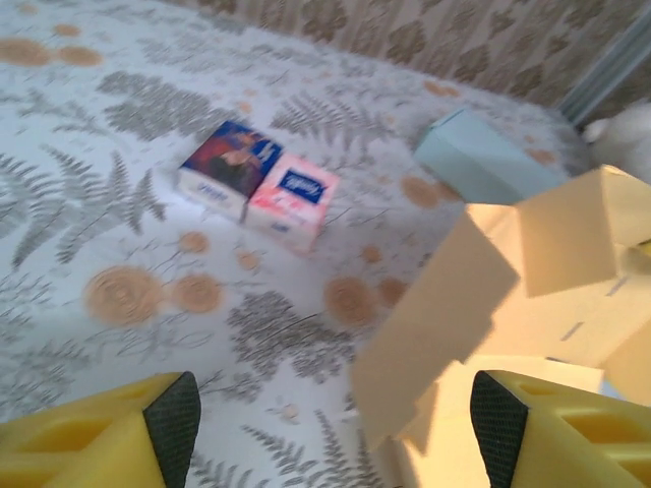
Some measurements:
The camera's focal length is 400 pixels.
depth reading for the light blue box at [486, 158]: 424 millimeters
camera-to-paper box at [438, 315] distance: 160 millimeters
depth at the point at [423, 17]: 582 millimeters
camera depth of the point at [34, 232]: 229 millimeters
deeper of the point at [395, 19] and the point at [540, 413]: The point at [395, 19]
